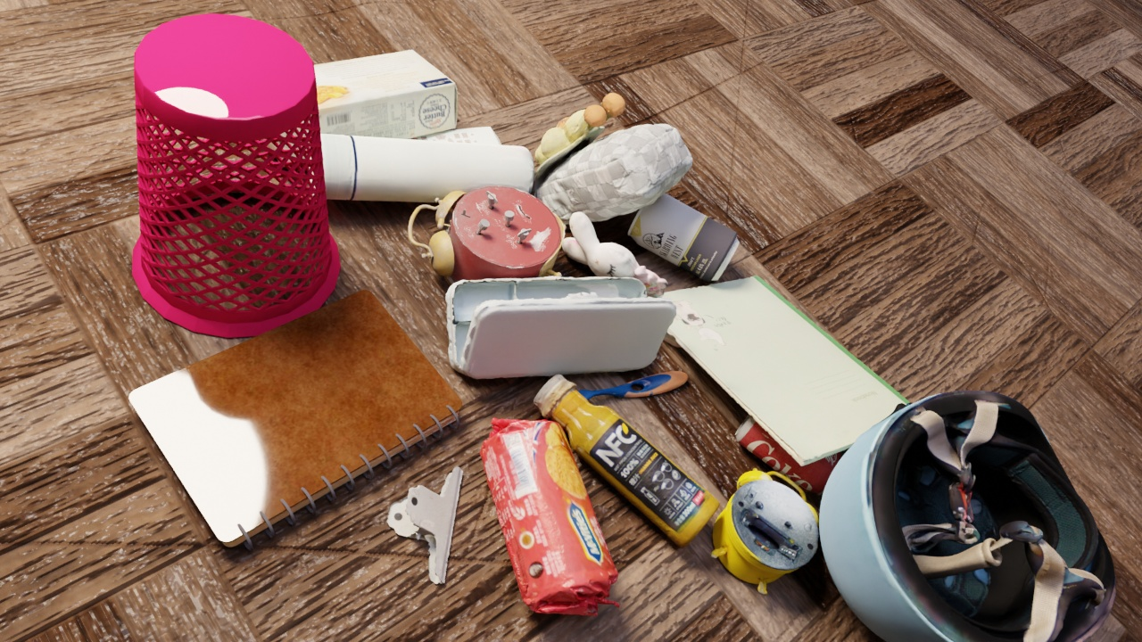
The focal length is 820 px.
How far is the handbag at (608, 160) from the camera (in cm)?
88.3
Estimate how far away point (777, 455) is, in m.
0.766
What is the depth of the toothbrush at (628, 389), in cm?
80.8
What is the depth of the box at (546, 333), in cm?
76.1
